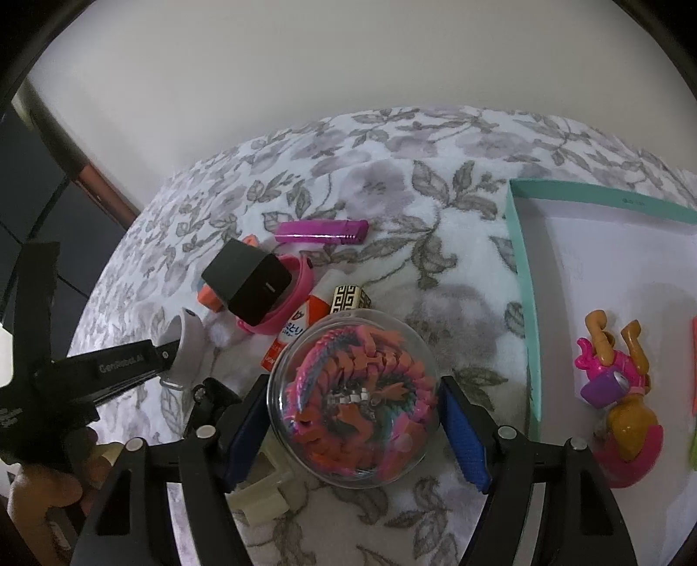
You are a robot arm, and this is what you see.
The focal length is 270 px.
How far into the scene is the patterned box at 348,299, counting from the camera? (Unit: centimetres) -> 14.4 centimetres.
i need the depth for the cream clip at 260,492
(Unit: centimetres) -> 10.5 centimetres.
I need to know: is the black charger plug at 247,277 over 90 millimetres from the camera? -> Yes.
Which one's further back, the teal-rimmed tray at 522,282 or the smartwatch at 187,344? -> The smartwatch.
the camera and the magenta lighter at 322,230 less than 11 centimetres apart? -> No.
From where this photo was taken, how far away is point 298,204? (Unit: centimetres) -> 23.6 centimetres.
